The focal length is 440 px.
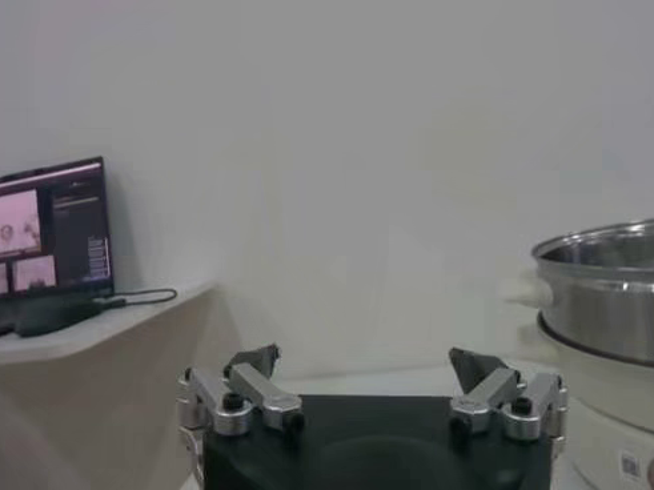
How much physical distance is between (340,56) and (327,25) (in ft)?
0.189

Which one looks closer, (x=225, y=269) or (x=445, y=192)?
(x=445, y=192)

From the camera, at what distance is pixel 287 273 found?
805 millimetres

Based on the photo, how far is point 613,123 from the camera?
646 millimetres

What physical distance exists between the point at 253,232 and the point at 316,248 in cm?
12.2

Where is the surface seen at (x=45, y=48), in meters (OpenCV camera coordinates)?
(-0.556, -0.388, 0.888)

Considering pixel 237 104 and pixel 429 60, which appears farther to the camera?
pixel 237 104

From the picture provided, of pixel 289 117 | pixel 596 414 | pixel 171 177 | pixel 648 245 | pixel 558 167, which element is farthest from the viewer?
pixel 171 177

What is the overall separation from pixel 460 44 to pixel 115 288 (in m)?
0.784

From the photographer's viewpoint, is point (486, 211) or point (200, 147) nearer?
point (486, 211)

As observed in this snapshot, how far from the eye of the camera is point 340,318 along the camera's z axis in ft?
2.584

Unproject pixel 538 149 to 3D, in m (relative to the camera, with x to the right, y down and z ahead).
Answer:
(0.337, -0.151, 0.679)

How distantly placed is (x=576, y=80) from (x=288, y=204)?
50.8 centimetres

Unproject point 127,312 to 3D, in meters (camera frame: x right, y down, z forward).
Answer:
(-0.287, 0.097, 0.643)

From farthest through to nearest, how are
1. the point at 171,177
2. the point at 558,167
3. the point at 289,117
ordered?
the point at 171,177 > the point at 289,117 > the point at 558,167

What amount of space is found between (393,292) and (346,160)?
0.243 metres

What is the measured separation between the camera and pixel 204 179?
0.829 metres

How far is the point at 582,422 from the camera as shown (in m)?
0.381

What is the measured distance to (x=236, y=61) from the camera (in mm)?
795

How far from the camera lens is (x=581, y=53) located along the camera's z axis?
2.136 ft

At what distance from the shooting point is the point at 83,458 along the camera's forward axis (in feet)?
3.109

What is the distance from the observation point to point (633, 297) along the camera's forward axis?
312mm

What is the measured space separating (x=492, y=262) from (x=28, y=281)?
89.0 centimetres
